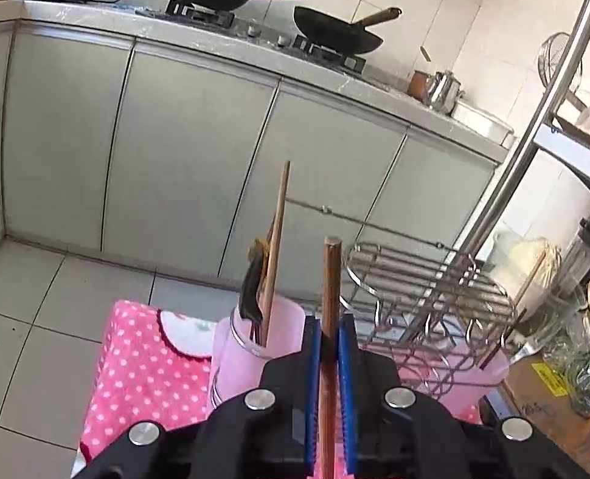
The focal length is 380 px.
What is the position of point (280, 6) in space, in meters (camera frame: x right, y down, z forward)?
(-0.075, -0.905, 1.261)

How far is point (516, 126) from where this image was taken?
1.077m

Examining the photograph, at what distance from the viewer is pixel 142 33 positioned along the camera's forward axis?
2.525 ft

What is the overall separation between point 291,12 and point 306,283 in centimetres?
104.3

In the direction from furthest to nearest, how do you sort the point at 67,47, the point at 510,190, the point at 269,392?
the point at 67,47 → the point at 510,190 → the point at 269,392

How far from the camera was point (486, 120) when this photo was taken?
1.079 metres

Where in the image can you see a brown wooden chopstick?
(329, 283)

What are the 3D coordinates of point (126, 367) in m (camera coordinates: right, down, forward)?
(-0.187, 0.139, 0.367)

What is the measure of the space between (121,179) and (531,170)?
123.2 centimetres

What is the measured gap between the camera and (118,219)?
105.2 centimetres

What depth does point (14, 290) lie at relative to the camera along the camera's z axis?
0.898m

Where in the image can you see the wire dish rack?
(425, 289)

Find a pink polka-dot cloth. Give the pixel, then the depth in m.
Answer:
(139, 386), 0.357 m

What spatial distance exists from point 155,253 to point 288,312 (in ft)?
3.101

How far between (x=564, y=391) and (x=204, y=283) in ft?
3.631

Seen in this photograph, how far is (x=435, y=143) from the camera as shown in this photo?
1.061 meters

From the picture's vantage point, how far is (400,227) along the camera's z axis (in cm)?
121.4

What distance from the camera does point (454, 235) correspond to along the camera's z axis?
126.9cm

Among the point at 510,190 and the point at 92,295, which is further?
the point at 92,295

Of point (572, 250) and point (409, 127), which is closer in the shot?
point (572, 250)
